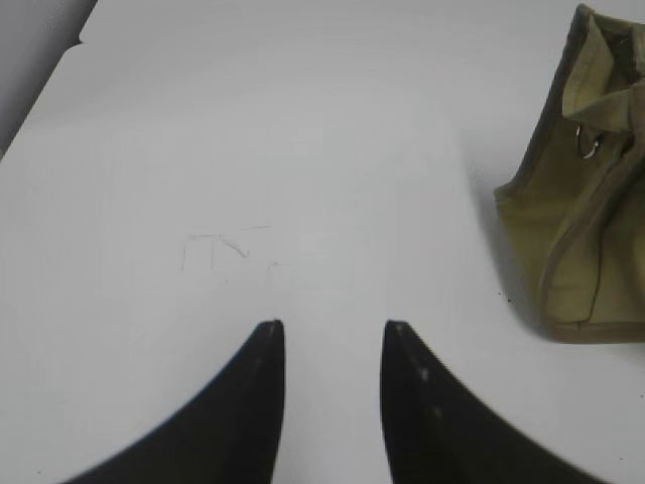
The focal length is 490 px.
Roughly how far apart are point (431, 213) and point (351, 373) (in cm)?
18.4

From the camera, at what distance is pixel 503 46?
27.27 inches

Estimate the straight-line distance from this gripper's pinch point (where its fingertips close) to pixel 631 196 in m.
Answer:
0.288

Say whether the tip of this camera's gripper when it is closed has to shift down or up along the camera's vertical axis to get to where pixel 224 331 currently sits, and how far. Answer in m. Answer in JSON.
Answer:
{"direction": "down", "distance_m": 0.051}

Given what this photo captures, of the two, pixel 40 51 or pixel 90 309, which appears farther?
pixel 40 51

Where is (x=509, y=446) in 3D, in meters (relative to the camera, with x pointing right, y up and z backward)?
(0.026, -0.031, -0.070)

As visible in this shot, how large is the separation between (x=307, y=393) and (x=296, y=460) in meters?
0.045

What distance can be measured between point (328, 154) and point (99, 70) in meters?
0.326

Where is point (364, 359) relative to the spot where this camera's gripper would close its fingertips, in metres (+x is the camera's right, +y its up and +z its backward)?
(0.029, -0.069, -0.254)

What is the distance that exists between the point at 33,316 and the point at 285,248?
206 mm

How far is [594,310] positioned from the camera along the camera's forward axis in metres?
0.367

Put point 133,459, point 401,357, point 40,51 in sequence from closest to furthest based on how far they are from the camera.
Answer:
point 133,459 < point 401,357 < point 40,51

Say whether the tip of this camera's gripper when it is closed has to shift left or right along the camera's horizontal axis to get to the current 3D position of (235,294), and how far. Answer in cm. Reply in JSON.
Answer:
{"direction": "left", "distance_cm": 7.4}

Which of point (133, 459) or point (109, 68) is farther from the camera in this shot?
point (109, 68)

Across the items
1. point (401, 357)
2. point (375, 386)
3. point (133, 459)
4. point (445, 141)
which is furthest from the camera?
point (445, 141)

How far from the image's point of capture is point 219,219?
465 millimetres

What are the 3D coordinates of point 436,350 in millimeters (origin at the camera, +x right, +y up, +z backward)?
(88, -96, -381)

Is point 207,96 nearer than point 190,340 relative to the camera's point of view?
No

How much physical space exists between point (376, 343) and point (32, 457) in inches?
9.62

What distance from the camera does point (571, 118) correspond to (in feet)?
1.094

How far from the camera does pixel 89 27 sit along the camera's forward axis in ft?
2.292

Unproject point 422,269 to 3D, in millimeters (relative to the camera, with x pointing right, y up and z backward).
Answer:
(87, -39, -433)

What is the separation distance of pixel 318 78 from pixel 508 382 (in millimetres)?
426

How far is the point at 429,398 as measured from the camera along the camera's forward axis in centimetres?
8.3

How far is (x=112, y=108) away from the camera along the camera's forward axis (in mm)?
577

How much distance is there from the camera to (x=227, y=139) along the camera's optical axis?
544mm

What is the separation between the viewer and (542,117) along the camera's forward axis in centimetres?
38.5
